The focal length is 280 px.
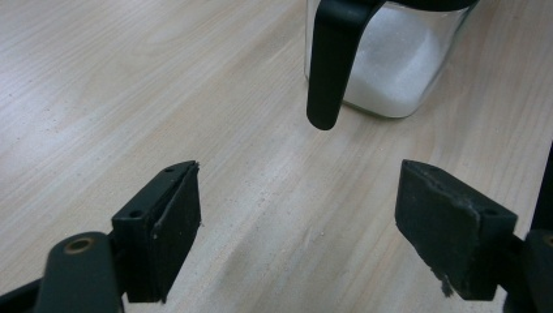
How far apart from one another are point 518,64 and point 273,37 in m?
0.165

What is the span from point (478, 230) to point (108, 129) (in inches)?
7.34

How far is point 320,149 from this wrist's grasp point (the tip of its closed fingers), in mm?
47

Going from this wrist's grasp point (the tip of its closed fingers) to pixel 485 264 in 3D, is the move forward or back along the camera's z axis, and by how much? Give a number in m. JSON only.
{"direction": "back", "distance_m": 0.047}

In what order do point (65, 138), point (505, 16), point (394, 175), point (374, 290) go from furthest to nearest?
point (505, 16), point (65, 138), point (394, 175), point (374, 290)

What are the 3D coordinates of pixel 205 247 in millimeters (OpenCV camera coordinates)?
(-33, 42, 131)

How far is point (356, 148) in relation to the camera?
0.156 m

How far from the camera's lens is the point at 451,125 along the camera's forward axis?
0.527 feet

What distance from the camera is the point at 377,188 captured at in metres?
0.143

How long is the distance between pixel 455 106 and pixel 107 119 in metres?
0.213

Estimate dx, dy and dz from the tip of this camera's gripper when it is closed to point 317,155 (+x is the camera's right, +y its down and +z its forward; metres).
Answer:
(0.013, -0.008, 0.041)

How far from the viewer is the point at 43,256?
132mm

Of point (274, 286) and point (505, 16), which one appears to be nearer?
point (274, 286)

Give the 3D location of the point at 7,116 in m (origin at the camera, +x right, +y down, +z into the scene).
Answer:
(-0.174, -0.026, 0.181)

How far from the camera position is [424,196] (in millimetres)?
85

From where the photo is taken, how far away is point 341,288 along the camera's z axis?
0.392 ft

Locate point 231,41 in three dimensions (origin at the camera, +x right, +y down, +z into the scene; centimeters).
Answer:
(-3.4, -8.7, 21.1)

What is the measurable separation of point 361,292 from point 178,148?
0.392 ft

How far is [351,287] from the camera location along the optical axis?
0.392 ft

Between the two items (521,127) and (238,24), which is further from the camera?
(238,24)

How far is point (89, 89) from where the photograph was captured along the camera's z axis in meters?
0.192

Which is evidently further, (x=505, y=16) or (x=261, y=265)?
(x=505, y=16)

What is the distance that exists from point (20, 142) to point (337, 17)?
19.4 cm

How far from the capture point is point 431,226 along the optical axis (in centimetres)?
8.2

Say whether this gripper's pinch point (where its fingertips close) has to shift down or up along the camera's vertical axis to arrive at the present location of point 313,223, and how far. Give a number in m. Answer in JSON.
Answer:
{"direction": "down", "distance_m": 0.024}

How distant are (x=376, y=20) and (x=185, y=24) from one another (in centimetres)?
16.6

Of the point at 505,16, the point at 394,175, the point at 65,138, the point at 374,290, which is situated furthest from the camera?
the point at 505,16
